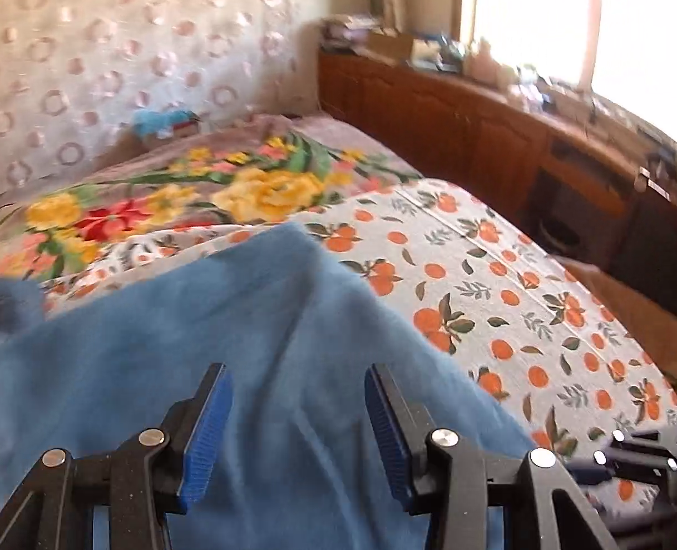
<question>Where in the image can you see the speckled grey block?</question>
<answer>I can't answer that: there isn't a speckled grey block in the photo.</answer>
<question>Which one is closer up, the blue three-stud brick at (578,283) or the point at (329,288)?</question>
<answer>I can't tell, because I don't see any blue three-stud brick.</answer>
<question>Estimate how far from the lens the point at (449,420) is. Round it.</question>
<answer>17 cm</answer>
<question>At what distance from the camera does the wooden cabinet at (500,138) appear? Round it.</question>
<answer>121 cm</answer>
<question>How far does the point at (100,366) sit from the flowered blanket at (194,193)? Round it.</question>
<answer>82 cm</answer>
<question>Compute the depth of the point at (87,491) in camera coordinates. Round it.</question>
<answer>5 cm</answer>
